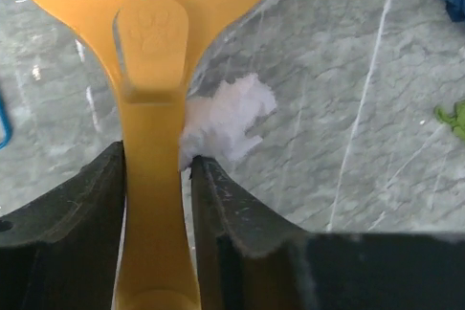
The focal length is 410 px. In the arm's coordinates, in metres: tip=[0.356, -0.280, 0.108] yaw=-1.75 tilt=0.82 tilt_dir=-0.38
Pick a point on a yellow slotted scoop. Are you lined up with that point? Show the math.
Yellow slotted scoop: pixel (169, 24)
Spot straight below the gripper: (159, 151)
Offset right in the picture ≈ -0.002 m
Offset up in the picture ≈ 0.042 m
Picture right, in the arm's axes = (cos(yaw), sin(yaw)) = (cos(-1.75), sin(-1.75)) = (-0.178, -0.984)
Picture up, in the arm's axes = (-sin(yaw), cos(yaw)) = (0.984, -0.178)
Move = offset right · picture right + offset up · picture up = -0.002 · (-0.178, -0.984) + 0.042 · (0.984, -0.178) = (0.042, -0.006) m
Target = tip + move = (0.356, -0.280) + (0.042, -0.006) = (0.398, -0.286) m
Distance to move = √(0.042² + (-0.006)²) = 0.042 m
Lined up (within 0.02 m)? 0.042 ≥ 0.02, so no
